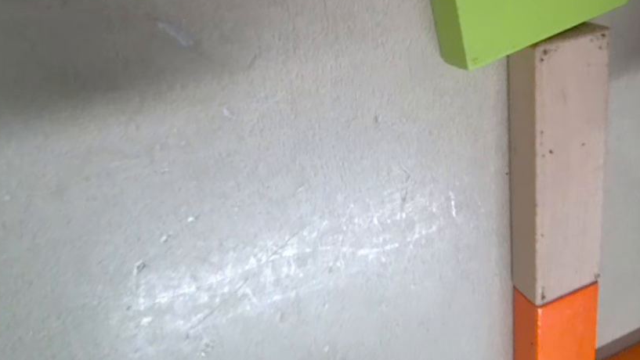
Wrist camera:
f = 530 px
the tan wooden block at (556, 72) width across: 0.03 metres
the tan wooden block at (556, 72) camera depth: 0.16 metres
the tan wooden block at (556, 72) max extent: 0.09 metres
